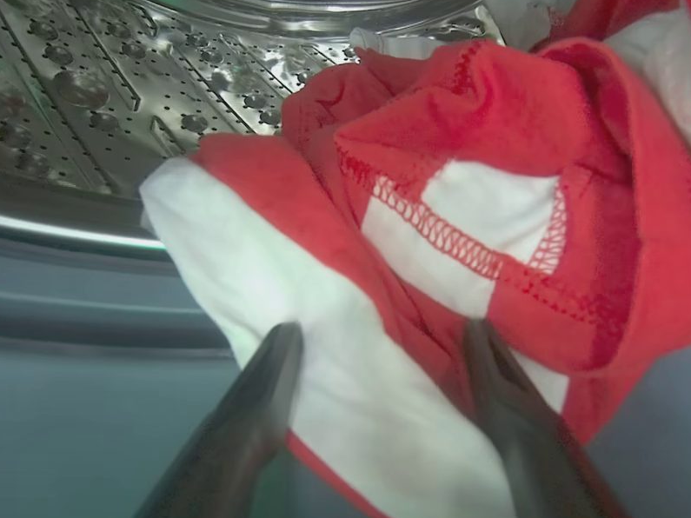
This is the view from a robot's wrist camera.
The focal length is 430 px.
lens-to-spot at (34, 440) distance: 9.6 centimeters
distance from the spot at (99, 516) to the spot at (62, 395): 3.1 centimeters
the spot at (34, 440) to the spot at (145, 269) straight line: 5.2 centimeters
